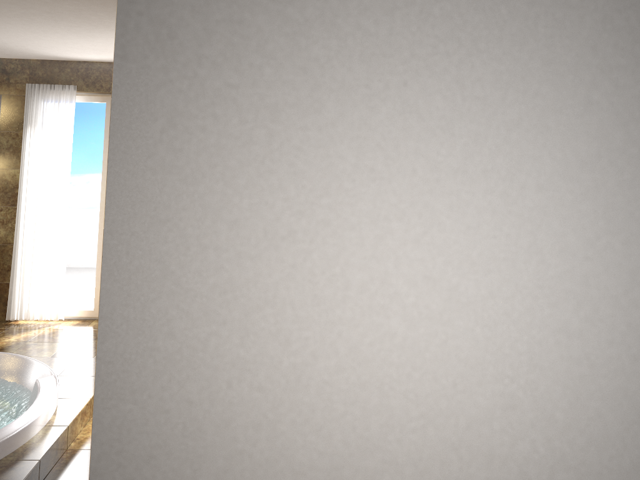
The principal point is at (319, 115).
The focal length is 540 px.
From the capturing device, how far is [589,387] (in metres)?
1.52

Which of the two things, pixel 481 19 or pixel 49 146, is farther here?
pixel 49 146

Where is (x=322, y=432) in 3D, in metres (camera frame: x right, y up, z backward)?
(0.01, -0.86, -1.47)

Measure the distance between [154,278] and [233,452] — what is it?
0.51 metres

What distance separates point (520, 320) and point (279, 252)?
2.32 ft

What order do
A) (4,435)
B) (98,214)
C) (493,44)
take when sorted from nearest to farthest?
(493,44), (4,435), (98,214)

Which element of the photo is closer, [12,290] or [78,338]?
[78,338]

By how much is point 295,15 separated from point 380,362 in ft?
3.27

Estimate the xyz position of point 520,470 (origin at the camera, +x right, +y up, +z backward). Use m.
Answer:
(0.55, -0.98, -1.49)

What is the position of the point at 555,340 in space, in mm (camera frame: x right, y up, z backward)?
(664, -632, -1521)

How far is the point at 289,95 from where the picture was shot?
153 cm

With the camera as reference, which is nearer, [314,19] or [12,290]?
[314,19]

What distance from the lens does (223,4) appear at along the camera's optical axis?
1543 millimetres

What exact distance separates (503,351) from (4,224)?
16.6ft

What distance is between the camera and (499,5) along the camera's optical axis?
1.58m

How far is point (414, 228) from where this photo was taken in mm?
1524

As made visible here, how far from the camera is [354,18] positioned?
1.56 meters

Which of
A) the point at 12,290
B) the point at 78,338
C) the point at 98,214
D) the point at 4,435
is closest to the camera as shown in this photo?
the point at 4,435

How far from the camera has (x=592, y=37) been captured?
1.59 metres

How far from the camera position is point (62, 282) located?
16.8 ft

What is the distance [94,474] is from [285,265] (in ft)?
2.42

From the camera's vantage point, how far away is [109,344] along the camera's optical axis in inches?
57.5

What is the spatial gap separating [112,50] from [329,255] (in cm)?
380
